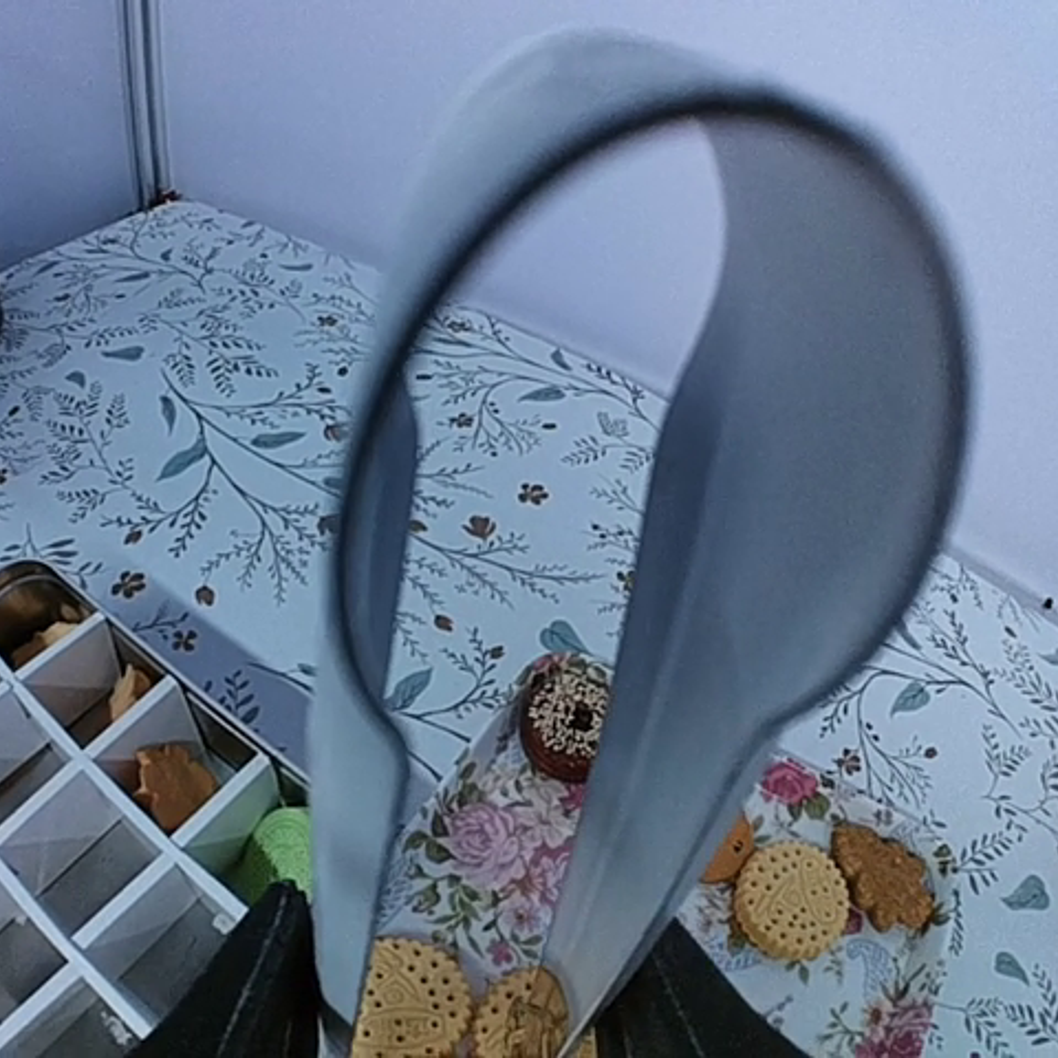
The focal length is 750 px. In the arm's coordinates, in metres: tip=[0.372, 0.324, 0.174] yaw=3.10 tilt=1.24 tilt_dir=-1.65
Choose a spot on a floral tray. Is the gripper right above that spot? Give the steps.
Floral tray: pixel (481, 860)
Spot straight below the gripper: (413, 1038)
Error right in the picture ~ 0.025 m
Error up in the picture ~ 0.068 m
Picture right, in the arm's axes = (cos(yaw), sin(yaw)) = (cos(3.10), sin(3.10)) = (-0.999, 0.042)
Picture up, in the arm's axes = (-sin(yaw), cos(yaw)) = (-0.042, -0.999)
Move = error right * picture right + error up * picture up = 0.025 * (-0.999, 0.042) + 0.068 * (-0.042, -0.999) = (-0.028, -0.067) m
Goal = tip + move = (0.372, 0.324) + (-0.028, -0.067) = (0.344, 0.257) m
Distance to move = sqrt((-0.028)**2 + (-0.067)**2) = 0.073 m
Lined up (within 0.02 m)? 0.073 >= 0.02, so no
